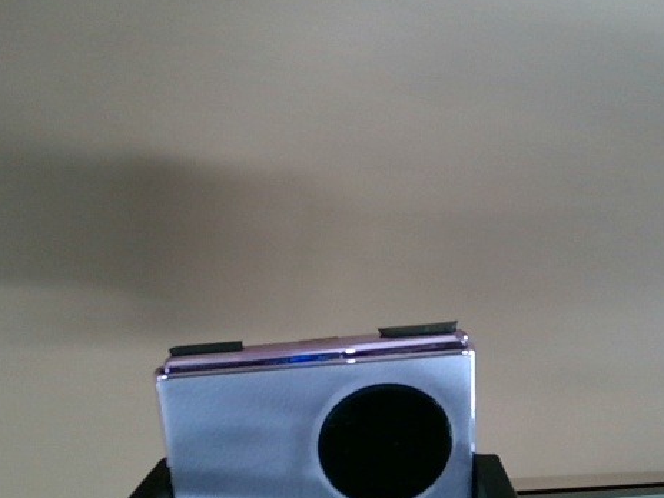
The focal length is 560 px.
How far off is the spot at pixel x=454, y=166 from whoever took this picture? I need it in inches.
That's 10.6 in.
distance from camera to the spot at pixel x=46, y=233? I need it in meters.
I'd say 0.247 m.
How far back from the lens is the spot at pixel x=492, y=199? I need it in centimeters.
Around 28.3 cm.
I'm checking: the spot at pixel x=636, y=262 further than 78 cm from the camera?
No
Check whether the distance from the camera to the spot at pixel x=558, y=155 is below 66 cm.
Yes
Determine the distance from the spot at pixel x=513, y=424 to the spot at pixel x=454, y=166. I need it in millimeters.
Roughly 214 mm.
